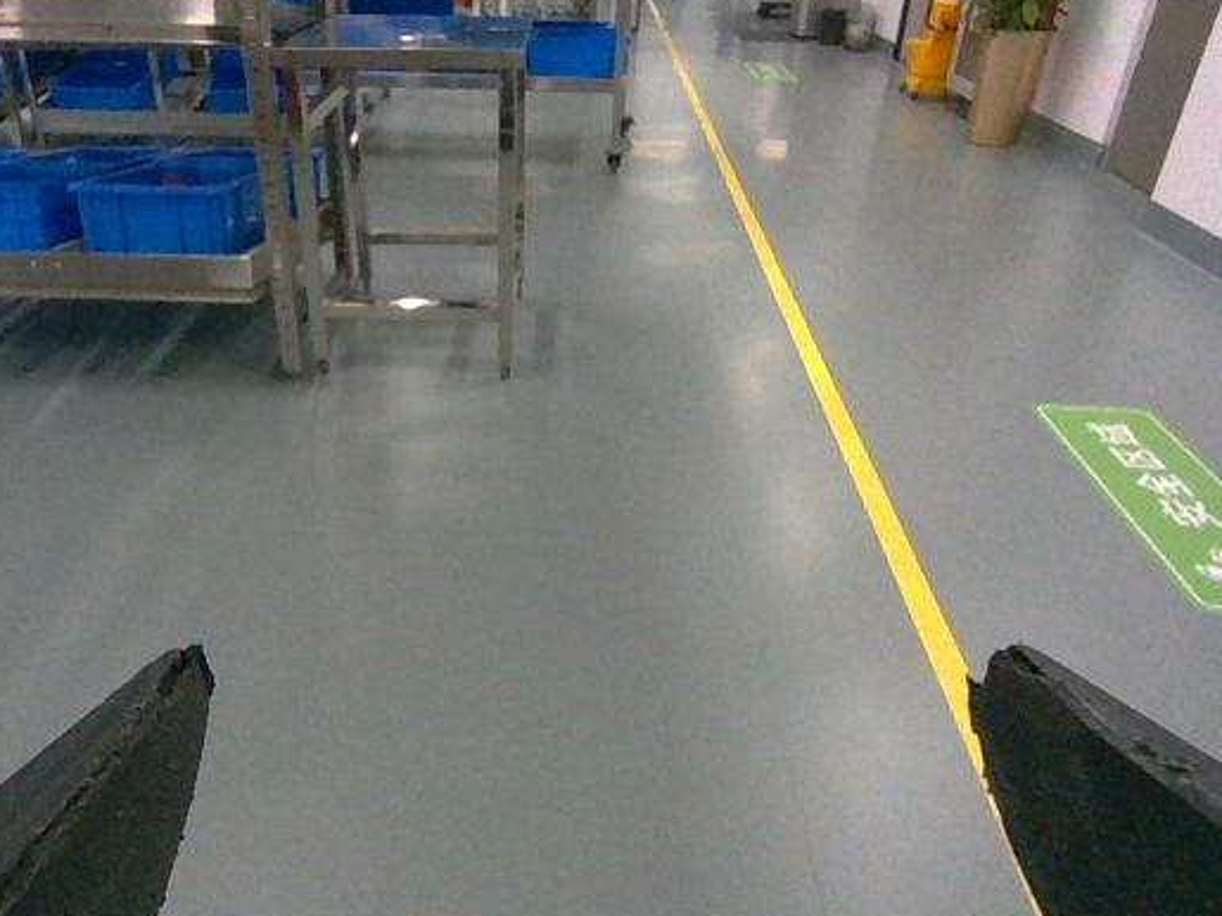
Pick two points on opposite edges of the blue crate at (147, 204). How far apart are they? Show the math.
Real span: about 39.2 cm
Edge pixels: (81, 204), (262, 204)
Span in the image = 262 - 81 = 181 px
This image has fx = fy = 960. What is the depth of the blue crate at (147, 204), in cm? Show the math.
Depth = focal length * real span / span in the image = 960 * 39.2 / 181 = 207.9 cm
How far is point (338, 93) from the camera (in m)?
2.423
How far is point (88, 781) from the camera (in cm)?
7.6
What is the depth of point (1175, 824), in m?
0.075
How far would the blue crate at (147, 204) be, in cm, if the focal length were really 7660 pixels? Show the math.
Depth = focal length * real span / span in the image = 7660 * 39.2 / 181 = 1659.0 cm
